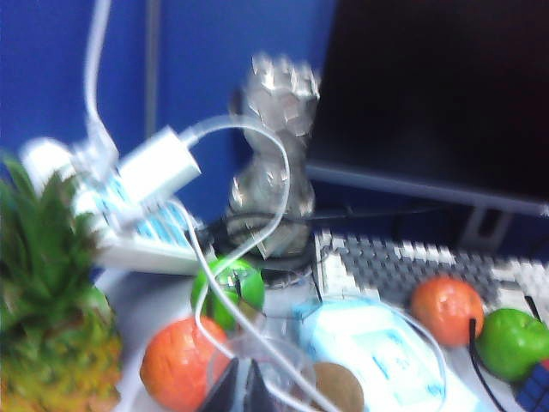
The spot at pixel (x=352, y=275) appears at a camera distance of 0.526 m.
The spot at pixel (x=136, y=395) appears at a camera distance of 0.358 m.
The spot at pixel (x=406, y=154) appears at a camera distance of 0.447 m.
